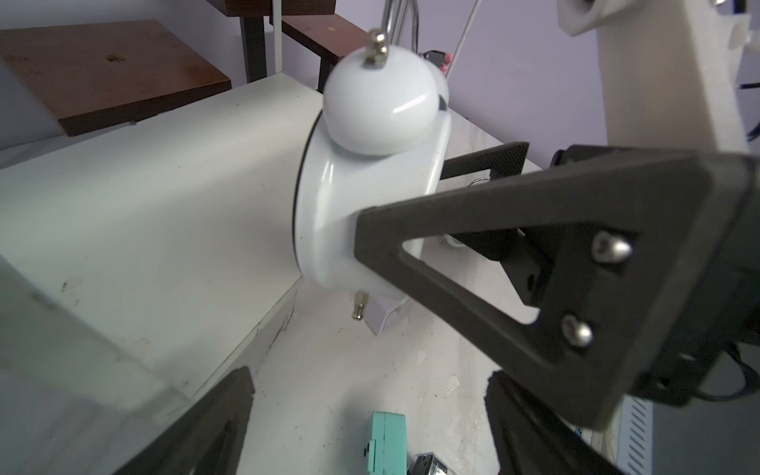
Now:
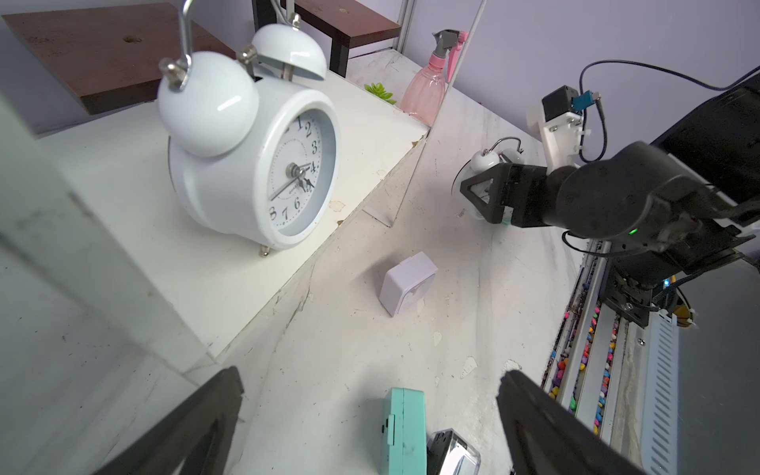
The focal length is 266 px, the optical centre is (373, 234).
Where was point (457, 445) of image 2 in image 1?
[437, 470]
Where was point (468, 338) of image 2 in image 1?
[451, 356]
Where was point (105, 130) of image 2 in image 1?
[83, 155]
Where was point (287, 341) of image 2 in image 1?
[270, 362]
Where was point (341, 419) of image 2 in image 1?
[323, 443]
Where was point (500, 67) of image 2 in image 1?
[486, 85]
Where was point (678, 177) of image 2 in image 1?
moved
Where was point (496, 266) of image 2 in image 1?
[480, 283]
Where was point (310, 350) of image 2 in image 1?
[293, 371]
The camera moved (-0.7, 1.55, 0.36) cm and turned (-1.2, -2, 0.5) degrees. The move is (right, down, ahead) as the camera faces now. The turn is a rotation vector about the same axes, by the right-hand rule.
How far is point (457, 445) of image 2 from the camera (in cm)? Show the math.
In image 1: (437, 470)
Lens distortion: small, but non-square pixels can throw off triangulation
Estimated depth ~ 22.4 cm
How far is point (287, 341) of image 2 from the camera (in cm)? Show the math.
In image 1: (270, 362)
Lens distortion: small, but non-square pixels can throw off triangulation
Estimated depth ~ 29.5 cm
